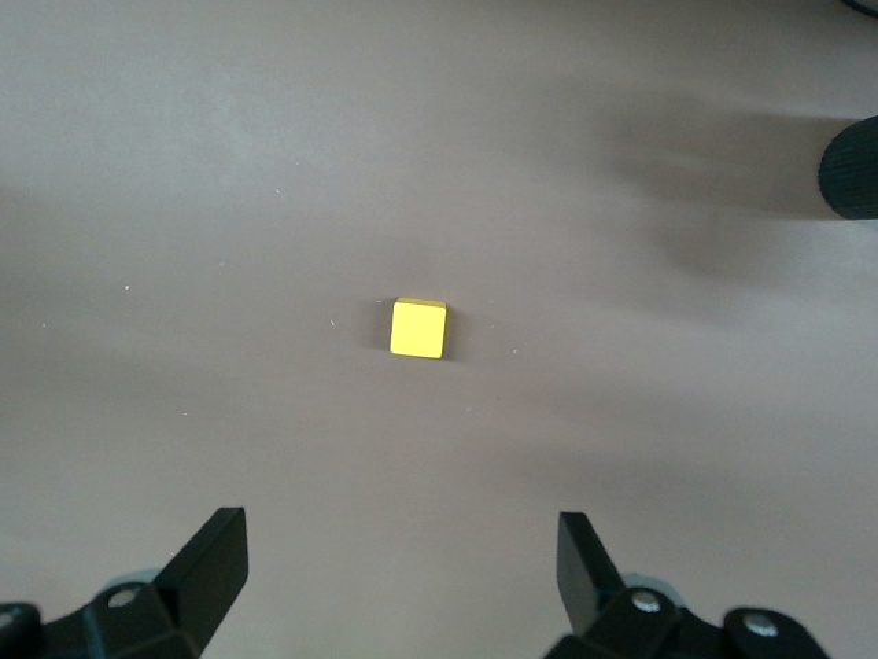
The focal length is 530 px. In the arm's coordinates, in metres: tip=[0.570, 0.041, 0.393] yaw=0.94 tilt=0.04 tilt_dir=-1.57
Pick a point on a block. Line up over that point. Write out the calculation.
Block: at (419, 328)
Where the gripper would land: (438, 344)
Offset right in the picture ≈ -0.018 m
Offset up in the picture ≈ 0.015 m
Picture right, in the arm's axes = (cos(yaw), sin(yaw)) = (cos(0.94), sin(0.94)) = (0.590, 0.808)
Picture up, in the arm's axes = (-sin(yaw), cos(yaw)) = (-0.808, 0.590)
Move = offset right * picture right + offset up * picture up = -0.018 * (0.590, 0.808) + 0.015 * (-0.808, 0.590) = (-0.023, -0.006) m
Goal = tip + move = (0.570, 0.041) + (-0.023, -0.006) = (0.547, 0.035) m
Distance to move = sqrt((-0.023)^2 + (-0.006)^2) = 0.024 m
Lined up before the move (within 0.02 m)? 0.024 >= 0.02, so no
